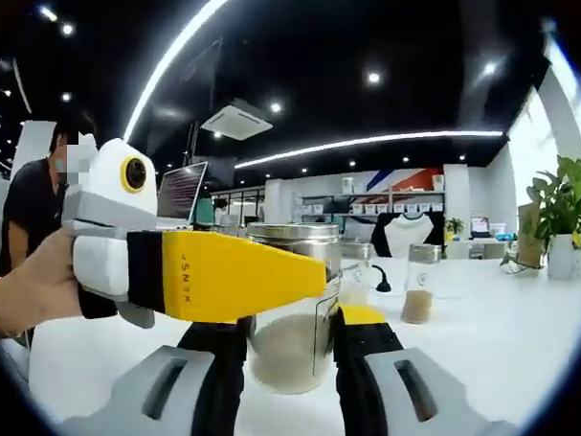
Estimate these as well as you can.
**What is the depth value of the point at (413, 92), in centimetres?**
224.0 centimetres

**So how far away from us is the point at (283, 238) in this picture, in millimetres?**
76 millimetres

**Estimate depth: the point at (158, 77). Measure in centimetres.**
160.7 centimetres

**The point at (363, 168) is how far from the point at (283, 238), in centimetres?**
577.2 centimetres

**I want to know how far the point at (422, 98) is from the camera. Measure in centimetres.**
230.5 centimetres

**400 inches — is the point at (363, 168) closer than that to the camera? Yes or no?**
Yes

